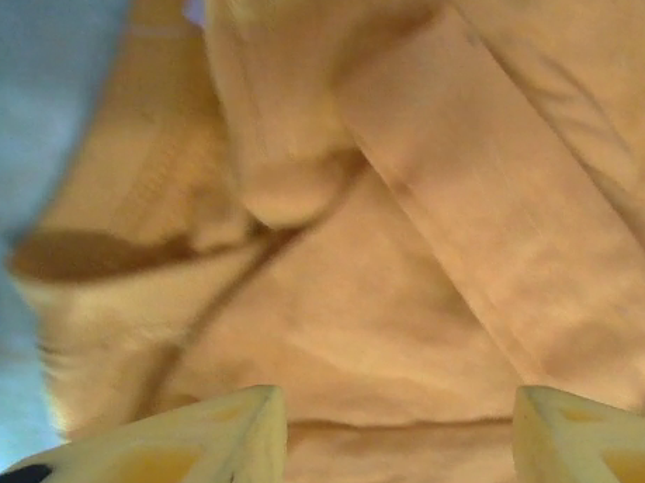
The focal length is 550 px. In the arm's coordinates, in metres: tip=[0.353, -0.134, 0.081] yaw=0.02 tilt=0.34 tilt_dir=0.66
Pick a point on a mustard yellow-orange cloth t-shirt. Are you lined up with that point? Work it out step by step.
Mustard yellow-orange cloth t-shirt: pixel (477, 221)
Spot straight below the gripper: (339, 250)
Error right in the picture ≈ 0.041 m
Error up in the picture ≈ 0.004 m
Picture right, in the arm's axes = (cos(yaw), sin(yaw)) = (cos(0.02), sin(0.02)) = (1.000, 0.020)
Picture up, in the arm's axes = (-sin(yaw), cos(yaw)) = (-0.020, 1.000)
Move = error right × picture right + error up × picture up = 0.041 × (1.000, 0.020) + 0.004 × (-0.020, 1.000) = (0.041, 0.005) m
New position = tip + move = (0.353, -0.134) + (0.041, 0.005) = (0.394, -0.129) m
Distance to move = √(0.041² + 0.005²) = 0.041 m
Lined up (within 0.02 m)? 0.041 ≥ 0.02, so no
